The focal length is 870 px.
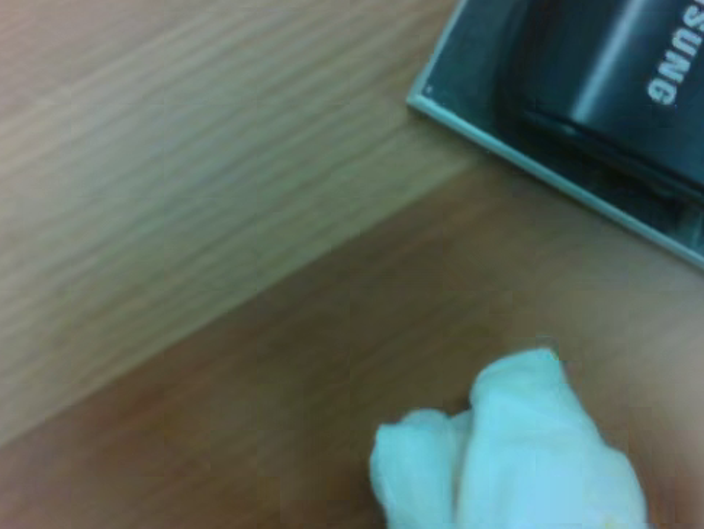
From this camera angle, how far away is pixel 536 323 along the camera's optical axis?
0.490ft

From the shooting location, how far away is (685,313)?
0.148 m

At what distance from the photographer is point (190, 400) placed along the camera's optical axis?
0.472ft

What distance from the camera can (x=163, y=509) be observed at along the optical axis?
0.477 feet

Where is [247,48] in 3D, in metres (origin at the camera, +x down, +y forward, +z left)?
(-0.034, 0.138, 0.016)

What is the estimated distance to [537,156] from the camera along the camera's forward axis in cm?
14.1

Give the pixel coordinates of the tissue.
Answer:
(524,500)

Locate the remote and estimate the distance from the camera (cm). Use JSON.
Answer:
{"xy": [698, 50], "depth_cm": 12.7}

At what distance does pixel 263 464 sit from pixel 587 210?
0.229 ft

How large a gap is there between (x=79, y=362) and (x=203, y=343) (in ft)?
0.064

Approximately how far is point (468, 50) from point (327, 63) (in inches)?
0.89

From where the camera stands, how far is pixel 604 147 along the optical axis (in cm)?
12.8

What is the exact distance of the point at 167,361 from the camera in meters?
0.143

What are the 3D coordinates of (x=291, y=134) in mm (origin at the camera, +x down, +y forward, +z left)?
(-21, 140, 10)

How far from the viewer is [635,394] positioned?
152mm
